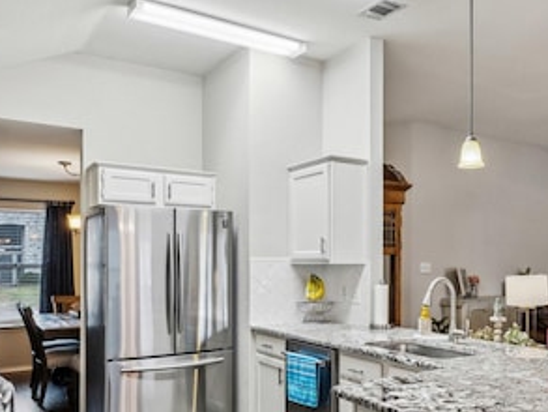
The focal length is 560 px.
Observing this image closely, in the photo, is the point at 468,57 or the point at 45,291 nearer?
the point at 468,57

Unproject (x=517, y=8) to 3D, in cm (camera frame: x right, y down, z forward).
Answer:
(155, -125, 346)

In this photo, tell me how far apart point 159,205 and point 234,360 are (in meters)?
1.33

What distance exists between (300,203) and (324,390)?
152cm

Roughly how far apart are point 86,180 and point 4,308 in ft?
14.0

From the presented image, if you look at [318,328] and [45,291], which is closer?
[318,328]

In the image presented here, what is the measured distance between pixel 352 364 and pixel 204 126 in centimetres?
277

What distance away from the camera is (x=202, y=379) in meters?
4.23

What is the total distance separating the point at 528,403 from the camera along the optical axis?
1787mm

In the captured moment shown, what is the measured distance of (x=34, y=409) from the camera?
5.53 meters

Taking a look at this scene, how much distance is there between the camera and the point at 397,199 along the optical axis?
19.0 feet

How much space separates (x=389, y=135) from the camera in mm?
6812

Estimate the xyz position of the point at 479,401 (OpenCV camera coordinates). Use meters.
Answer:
(0.72, 0.68, 1.83)

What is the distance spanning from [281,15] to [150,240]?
1782 mm

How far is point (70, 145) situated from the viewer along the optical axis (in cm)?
585

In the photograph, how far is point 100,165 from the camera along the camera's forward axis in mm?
4356

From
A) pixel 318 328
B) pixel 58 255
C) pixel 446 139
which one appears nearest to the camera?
pixel 318 328

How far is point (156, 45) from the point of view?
4.57 meters

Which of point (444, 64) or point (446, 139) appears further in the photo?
point (446, 139)

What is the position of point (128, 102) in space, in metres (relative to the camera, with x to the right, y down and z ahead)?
(-1.16, -0.84, 4.96)

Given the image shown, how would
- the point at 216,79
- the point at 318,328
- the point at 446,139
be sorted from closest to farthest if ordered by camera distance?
1. the point at 318,328
2. the point at 216,79
3. the point at 446,139

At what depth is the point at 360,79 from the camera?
4285mm

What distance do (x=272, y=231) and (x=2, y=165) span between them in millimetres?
4366
